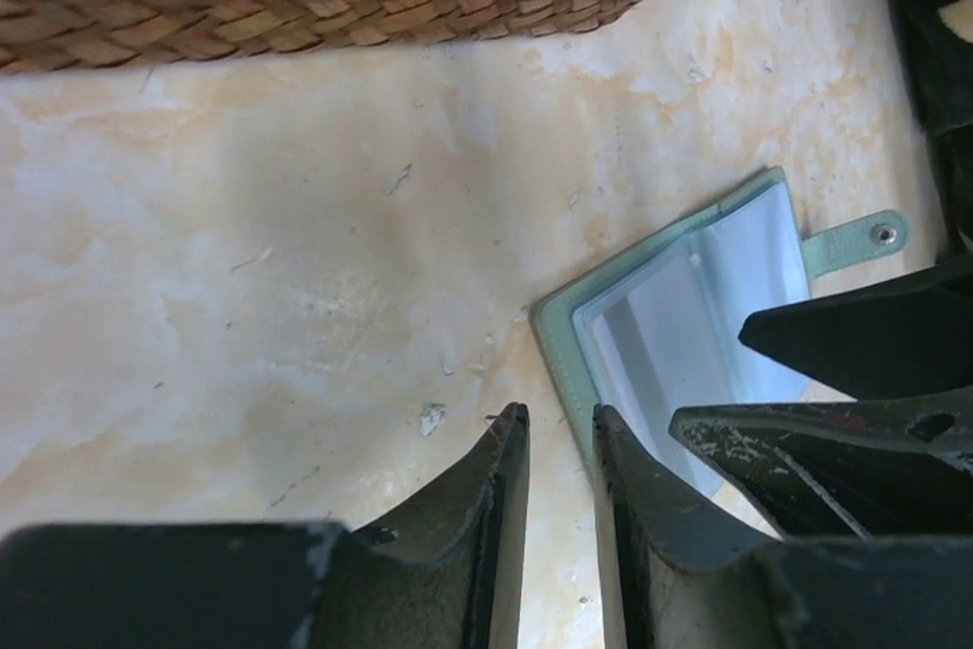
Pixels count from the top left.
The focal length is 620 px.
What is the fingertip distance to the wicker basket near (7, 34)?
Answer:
That's about 0.122 m.
